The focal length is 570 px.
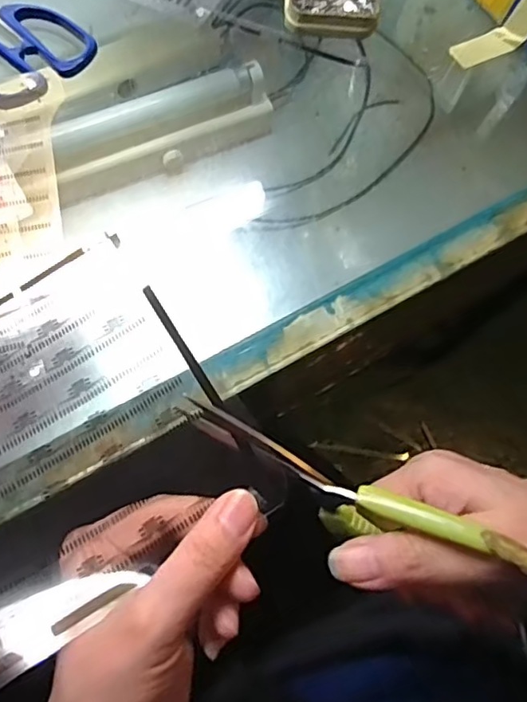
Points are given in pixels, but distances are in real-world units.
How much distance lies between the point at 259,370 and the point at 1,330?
13.3cm

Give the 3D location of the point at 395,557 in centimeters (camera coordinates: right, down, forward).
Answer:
(5.0, 7.8, 24.0)

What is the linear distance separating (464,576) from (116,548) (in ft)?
0.448

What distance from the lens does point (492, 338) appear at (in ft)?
3.944

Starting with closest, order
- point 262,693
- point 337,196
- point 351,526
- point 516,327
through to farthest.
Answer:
point 351,526, point 262,693, point 337,196, point 516,327

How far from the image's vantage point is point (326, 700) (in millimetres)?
376

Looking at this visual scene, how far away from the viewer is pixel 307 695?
38.3 centimetres

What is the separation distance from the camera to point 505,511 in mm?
246

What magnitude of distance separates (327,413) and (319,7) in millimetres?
823

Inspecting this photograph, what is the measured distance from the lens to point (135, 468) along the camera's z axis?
0.393m

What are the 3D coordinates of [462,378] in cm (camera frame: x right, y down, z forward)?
(40.0, 4.6, 121.9)

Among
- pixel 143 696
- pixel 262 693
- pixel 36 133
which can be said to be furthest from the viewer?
pixel 262 693

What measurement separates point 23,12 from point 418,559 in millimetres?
384

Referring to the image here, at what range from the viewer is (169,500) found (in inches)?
9.95

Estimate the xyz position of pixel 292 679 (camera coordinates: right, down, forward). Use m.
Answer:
(0.016, 0.204, 0.395)

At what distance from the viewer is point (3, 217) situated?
0.961 feet

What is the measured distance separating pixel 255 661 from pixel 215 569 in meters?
0.217

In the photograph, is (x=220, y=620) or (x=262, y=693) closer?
(x=220, y=620)

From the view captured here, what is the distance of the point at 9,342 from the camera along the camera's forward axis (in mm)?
275

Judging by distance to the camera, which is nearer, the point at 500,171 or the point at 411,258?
the point at 411,258

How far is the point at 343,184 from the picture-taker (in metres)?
0.534

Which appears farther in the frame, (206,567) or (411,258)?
(411,258)

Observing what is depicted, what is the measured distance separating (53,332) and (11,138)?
0.126m
